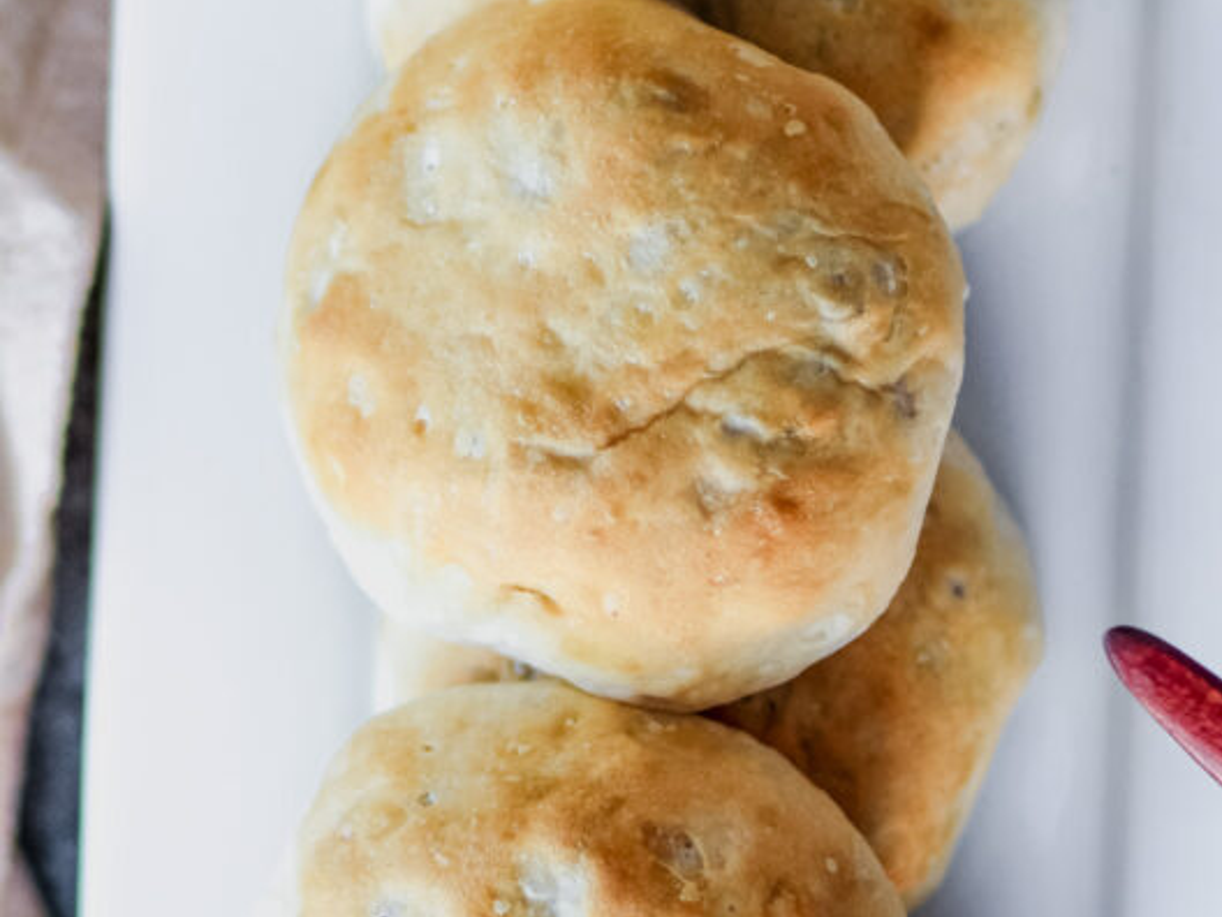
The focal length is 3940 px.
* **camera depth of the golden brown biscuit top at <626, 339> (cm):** 41.4
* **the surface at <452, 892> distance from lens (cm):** 41.9
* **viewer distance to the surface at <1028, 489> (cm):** 47.7
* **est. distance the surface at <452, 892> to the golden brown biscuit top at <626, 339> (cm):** 6.2
